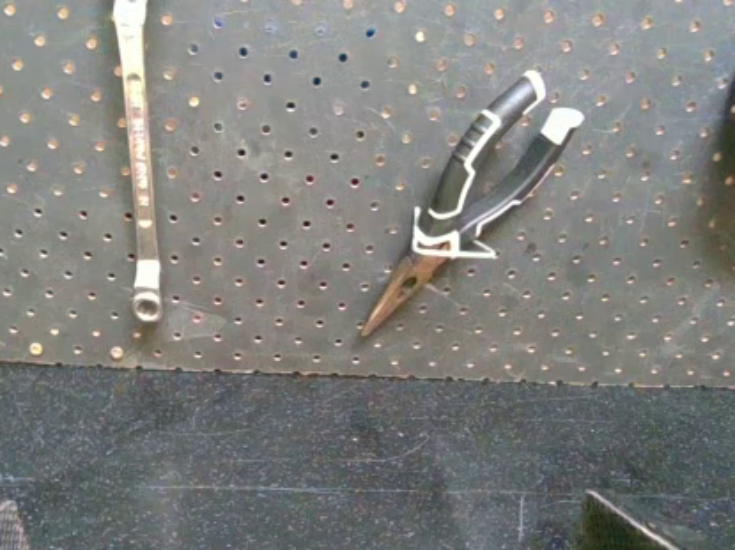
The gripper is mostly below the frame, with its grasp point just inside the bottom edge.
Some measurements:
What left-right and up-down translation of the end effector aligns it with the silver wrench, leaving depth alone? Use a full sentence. Pointing the fingers straight at the silver wrench calls for a shift of 8.7 centimetres left and 7.3 centimetres up.
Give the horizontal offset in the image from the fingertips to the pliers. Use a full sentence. Lining my fingers up with the pliers takes a sideways move of 8.6 centimetres right.
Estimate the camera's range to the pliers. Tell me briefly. The pliers are at a depth of 32.9 centimetres.
